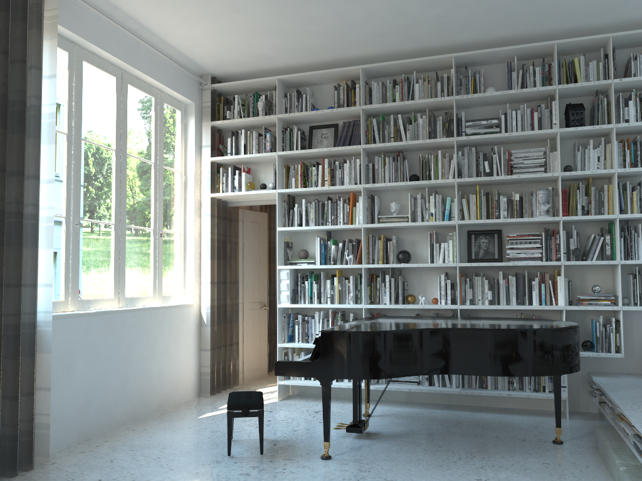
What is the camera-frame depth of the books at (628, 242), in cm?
460.9
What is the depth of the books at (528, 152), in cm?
487.0
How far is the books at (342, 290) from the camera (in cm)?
530.4
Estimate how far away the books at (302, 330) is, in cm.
541.3
